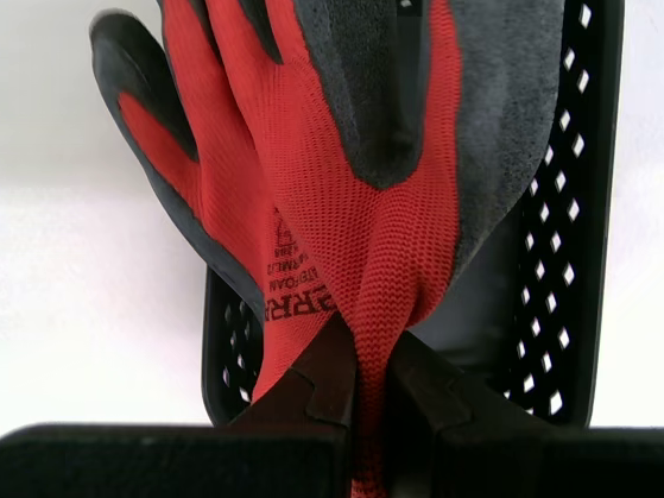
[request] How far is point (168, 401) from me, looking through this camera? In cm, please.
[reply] 21.9 centimetres
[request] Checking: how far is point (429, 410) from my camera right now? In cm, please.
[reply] 6.2 centimetres
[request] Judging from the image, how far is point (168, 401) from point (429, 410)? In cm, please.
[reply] 18.8 centimetres
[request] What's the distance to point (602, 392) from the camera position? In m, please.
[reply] 0.218 metres
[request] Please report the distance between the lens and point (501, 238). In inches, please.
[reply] 8.2 inches
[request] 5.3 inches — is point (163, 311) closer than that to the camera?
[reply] no
